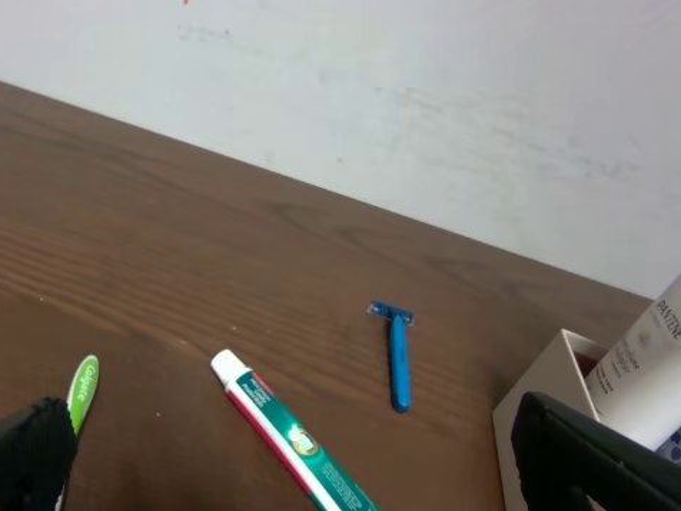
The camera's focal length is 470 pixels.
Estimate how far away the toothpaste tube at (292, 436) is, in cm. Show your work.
True size: about 2.0 cm
Opposite edges: (276, 451), (302, 427)
Size in pixels = sqrt((302 - 276)^2 + (451 - 427)^2) = 35 px
Depth = focal length * true size / size in pixels = 470 * 2.0 / 35 = 26.9 cm
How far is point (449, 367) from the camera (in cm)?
39.0
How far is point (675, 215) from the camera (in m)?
0.572
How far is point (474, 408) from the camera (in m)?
0.356
